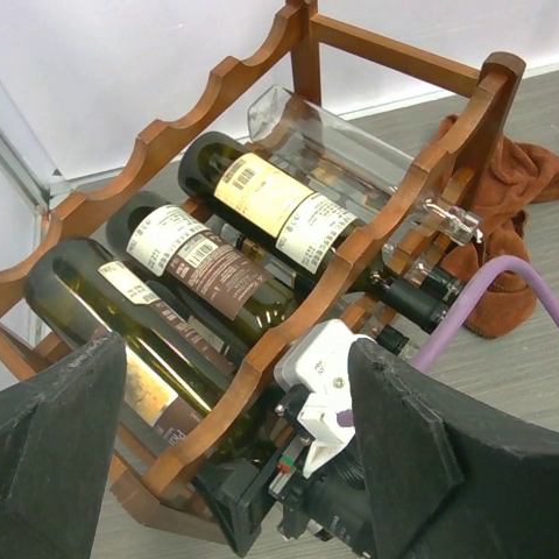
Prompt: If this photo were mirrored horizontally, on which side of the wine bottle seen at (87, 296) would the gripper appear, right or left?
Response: left

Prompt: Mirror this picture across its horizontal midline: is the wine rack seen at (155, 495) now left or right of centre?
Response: left

